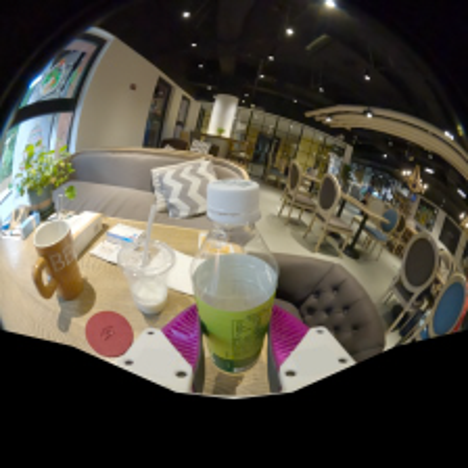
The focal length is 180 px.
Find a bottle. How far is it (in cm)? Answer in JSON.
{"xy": [235, 274], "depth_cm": 8.8}
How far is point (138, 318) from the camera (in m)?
0.251
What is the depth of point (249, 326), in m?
0.100
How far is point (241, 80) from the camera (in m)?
3.261
